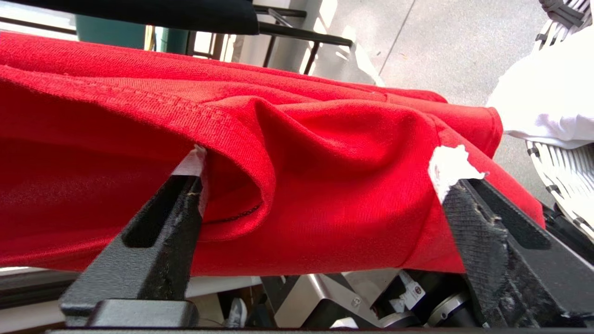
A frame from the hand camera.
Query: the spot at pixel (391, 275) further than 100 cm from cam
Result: nope
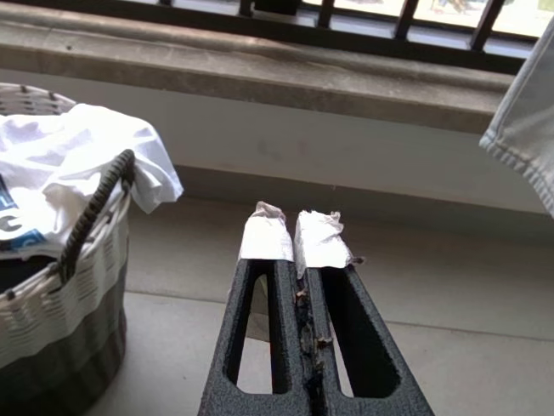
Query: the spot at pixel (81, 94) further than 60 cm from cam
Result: yep
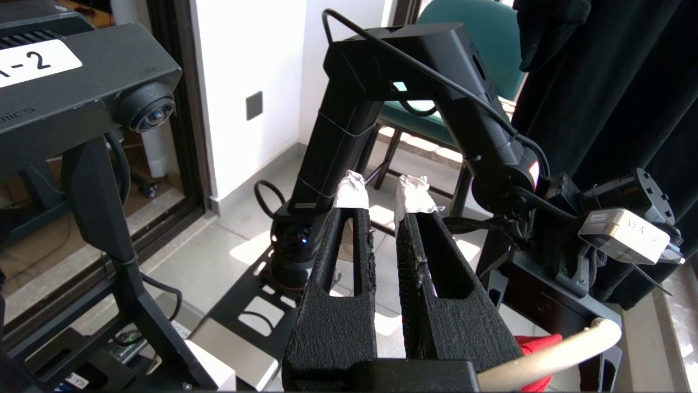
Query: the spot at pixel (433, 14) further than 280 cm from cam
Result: nope
